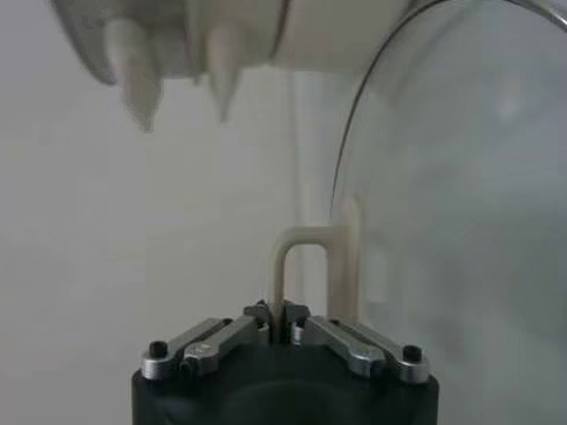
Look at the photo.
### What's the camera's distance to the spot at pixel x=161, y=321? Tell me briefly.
In this image, the depth of the spot at pixel x=161, y=321 is roughly 56.8 centimeters.

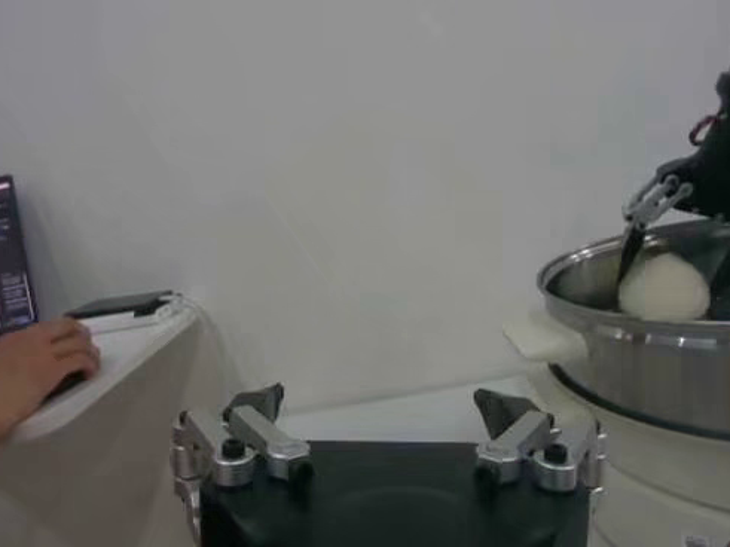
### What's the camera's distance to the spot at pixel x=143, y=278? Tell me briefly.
In this image, the depth of the spot at pixel x=143, y=278 is roughly 75.7 centimeters.

